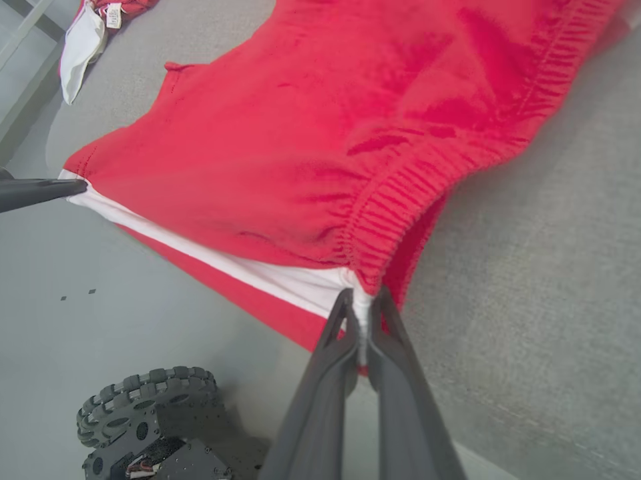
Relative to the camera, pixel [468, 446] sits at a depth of 118 mm.
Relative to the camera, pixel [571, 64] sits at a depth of 122 mm.
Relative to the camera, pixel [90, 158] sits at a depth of 289 mm.
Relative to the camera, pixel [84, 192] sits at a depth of 277 mm.
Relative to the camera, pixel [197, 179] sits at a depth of 198 mm.
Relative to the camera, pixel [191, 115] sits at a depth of 247 mm.
